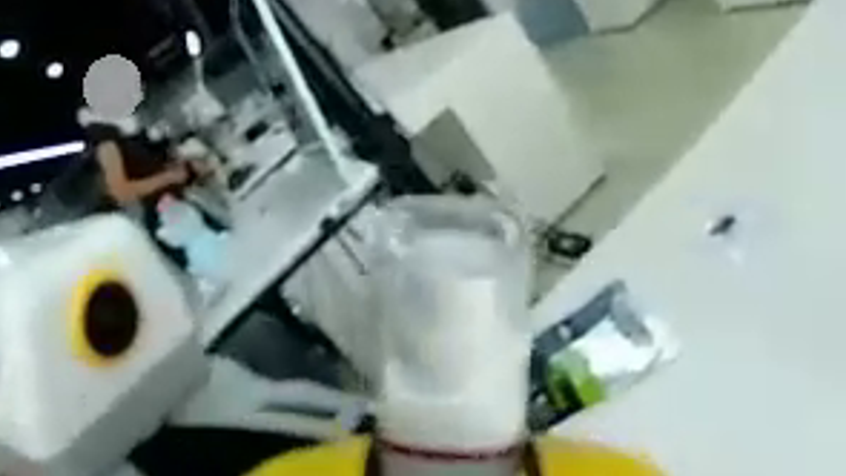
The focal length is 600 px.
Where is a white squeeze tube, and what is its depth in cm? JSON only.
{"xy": [451, 285], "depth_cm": 10.0}
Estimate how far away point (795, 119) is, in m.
0.527
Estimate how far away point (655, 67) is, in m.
2.834
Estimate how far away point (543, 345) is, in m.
0.494
